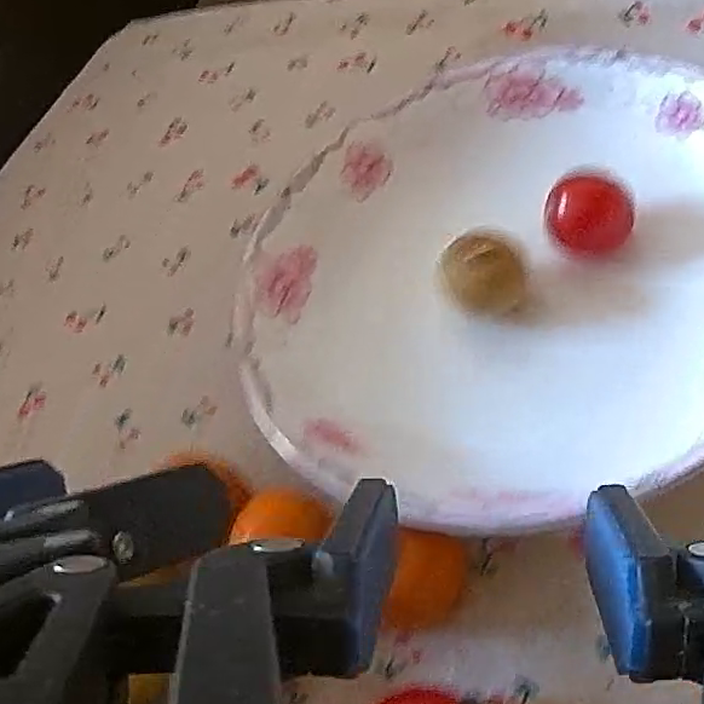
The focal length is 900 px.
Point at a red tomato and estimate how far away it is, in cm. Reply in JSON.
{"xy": [589, 211], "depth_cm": 27.9}
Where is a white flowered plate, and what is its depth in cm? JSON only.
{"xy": [644, 358], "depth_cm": 26.1}
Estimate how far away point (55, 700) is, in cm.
6.0
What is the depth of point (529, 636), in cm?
22.3
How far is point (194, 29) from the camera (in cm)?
45.6
